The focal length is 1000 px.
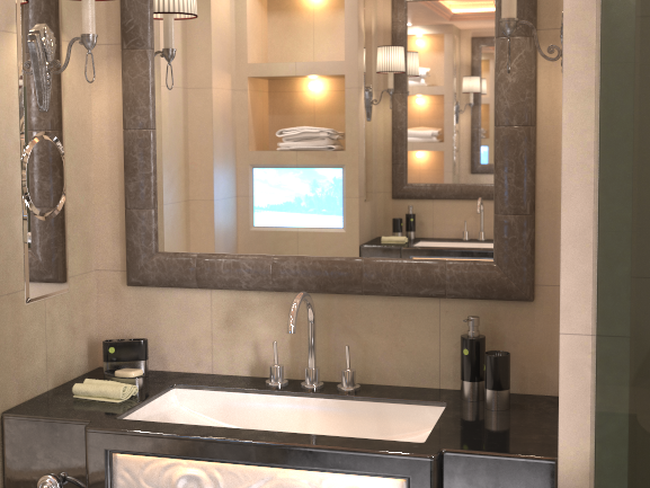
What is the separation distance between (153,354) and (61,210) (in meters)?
0.49

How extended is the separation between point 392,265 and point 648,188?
5.71 feet

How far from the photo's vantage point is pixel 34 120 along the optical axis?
2.53m

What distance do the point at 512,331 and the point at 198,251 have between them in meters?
0.87

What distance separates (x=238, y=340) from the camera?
2.78 m

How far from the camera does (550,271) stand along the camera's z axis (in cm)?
252

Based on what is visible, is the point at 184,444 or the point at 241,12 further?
the point at 241,12

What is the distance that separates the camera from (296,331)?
2.73 m

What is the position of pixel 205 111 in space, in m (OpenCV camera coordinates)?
(-0.33, -0.36, 2.71)

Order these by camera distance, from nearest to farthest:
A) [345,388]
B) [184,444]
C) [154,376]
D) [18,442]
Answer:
[184,444] → [18,442] → [345,388] → [154,376]

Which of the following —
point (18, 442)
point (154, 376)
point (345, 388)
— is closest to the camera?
point (18, 442)

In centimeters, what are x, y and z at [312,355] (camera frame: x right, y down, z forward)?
(-3, 29, 264)

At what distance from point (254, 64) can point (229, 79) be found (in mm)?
81

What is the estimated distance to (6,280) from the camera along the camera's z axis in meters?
2.45

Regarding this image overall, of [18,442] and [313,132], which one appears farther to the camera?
[313,132]

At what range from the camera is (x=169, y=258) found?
9.09 ft

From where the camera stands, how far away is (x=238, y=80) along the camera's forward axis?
2.67 metres

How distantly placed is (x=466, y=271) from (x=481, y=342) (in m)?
0.18

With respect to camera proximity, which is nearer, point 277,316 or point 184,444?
point 184,444

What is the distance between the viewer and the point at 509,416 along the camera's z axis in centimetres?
237

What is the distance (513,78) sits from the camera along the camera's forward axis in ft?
8.05

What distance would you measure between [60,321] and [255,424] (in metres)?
0.60

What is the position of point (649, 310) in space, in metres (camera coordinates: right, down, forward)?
(1.23, 0.25, 3.80)
